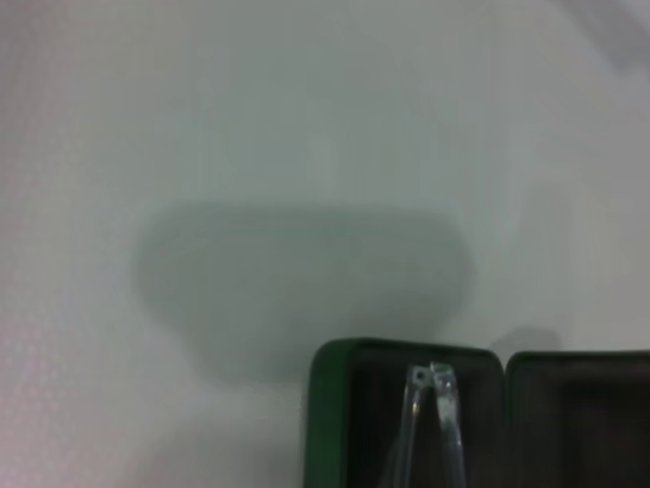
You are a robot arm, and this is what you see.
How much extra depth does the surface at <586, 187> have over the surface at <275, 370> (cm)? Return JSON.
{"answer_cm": 7.2}

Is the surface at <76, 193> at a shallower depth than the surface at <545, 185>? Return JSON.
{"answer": true}

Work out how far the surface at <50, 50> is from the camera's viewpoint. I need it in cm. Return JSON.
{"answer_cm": 18.0}

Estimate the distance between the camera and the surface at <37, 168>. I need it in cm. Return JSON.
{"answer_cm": 17.5}

